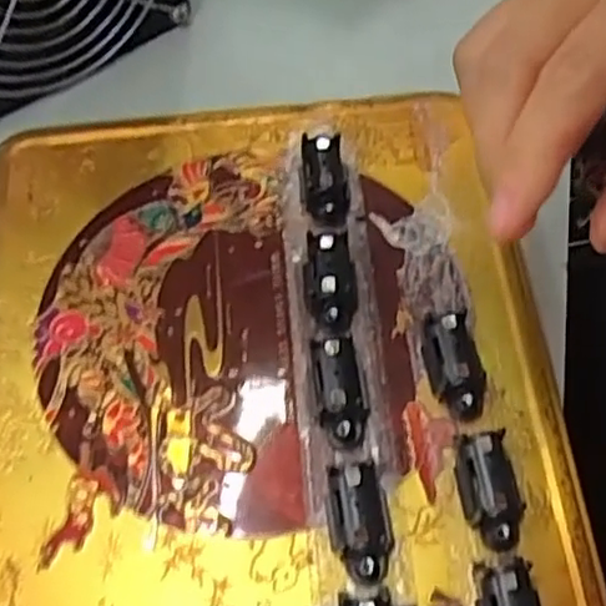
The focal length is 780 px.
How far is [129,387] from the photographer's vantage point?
0.261 m

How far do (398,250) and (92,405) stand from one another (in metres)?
0.118

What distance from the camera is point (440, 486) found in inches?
9.35

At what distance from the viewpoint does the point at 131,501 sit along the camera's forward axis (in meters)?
0.241

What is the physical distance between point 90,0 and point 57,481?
192 mm

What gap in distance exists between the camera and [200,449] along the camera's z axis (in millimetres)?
249

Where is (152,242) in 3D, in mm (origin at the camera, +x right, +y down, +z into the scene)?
(-54, -21, 289)

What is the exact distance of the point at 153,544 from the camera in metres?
0.235

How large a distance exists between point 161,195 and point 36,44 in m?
0.085

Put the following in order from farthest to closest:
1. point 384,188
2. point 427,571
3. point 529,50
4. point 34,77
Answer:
point 34,77 > point 384,188 > point 427,571 > point 529,50

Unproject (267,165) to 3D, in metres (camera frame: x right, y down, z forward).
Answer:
(-0.013, -0.052, 0.303)

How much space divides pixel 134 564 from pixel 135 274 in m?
0.101

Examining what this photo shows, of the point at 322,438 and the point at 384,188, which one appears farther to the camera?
the point at 384,188

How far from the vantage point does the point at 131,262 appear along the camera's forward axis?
0.285 metres

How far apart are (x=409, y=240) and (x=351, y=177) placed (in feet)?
0.112

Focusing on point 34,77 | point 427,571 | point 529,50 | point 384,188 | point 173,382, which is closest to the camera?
point 529,50

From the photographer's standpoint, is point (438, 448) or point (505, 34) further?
point (438, 448)

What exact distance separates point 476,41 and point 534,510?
137mm

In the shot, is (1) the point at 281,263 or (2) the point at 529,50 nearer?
(2) the point at 529,50

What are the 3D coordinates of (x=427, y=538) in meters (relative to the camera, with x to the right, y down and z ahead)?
(0.038, 0.071, 0.231)

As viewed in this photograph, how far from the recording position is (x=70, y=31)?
0.330 m

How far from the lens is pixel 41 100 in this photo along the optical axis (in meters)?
0.344

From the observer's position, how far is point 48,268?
0.291m
